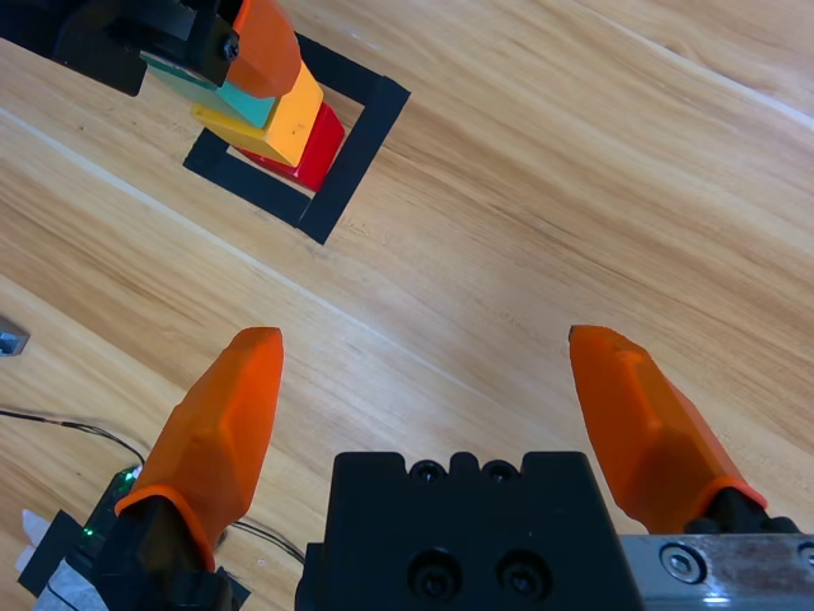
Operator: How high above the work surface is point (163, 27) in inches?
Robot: 6.8 inches
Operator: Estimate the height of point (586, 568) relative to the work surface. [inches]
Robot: 8.7 inches
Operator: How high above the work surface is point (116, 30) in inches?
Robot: 6.7 inches
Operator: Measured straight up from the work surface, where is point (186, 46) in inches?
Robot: 6.8 inches
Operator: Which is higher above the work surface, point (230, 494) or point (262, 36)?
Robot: point (230, 494)
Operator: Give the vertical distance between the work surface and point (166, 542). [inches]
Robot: 8.4 inches
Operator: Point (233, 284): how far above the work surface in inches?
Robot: 0.0 inches
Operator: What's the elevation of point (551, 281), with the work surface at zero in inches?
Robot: 0.0 inches
